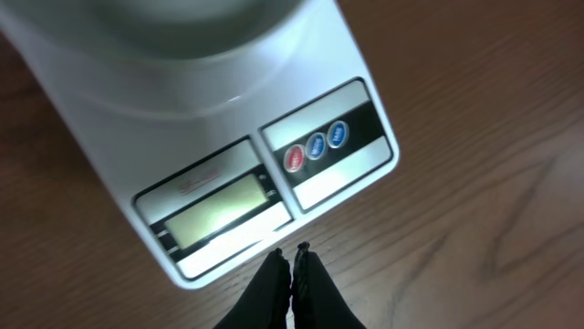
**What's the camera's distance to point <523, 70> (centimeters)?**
22.3

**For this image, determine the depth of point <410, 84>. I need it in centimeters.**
20.2

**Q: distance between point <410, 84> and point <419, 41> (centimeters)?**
3.1

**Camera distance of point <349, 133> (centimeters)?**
17.4

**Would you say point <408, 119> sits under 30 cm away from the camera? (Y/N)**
Y

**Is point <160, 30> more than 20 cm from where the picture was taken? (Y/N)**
N

